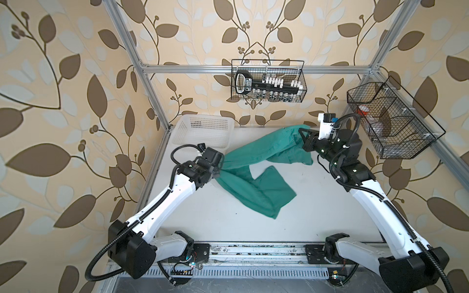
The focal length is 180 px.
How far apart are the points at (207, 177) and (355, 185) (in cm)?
42.9
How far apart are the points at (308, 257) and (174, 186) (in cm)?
63.0
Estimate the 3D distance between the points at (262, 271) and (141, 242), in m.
0.535
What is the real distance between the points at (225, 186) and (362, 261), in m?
0.565
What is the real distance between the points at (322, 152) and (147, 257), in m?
0.582
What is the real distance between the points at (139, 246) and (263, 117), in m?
0.988
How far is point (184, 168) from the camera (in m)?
0.545
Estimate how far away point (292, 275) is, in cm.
71.1
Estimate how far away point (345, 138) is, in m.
0.516
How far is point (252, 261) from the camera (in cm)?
74.7
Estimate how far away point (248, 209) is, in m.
0.874
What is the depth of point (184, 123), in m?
1.162
